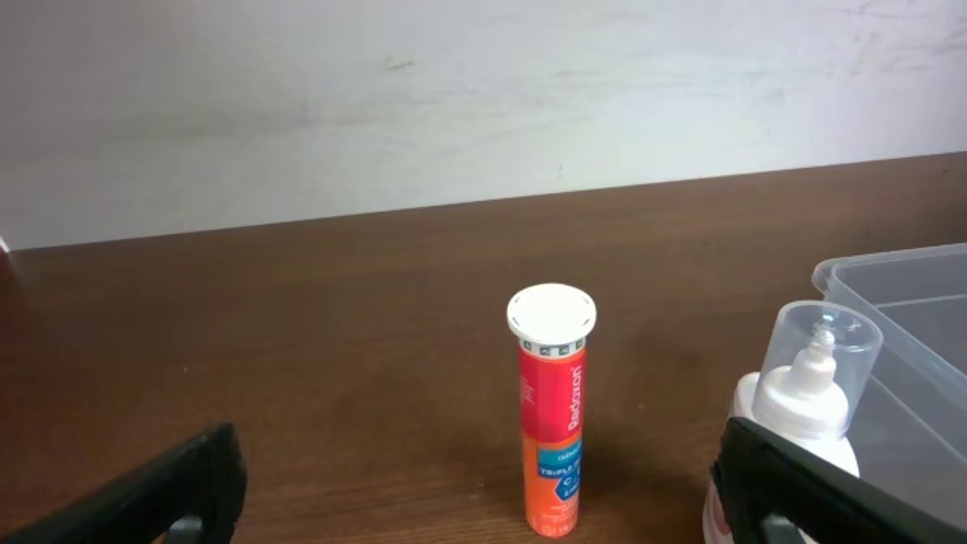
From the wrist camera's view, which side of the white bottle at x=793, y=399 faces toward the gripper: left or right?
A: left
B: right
A: left

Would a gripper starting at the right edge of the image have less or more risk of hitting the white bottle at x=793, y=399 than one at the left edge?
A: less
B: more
B: more

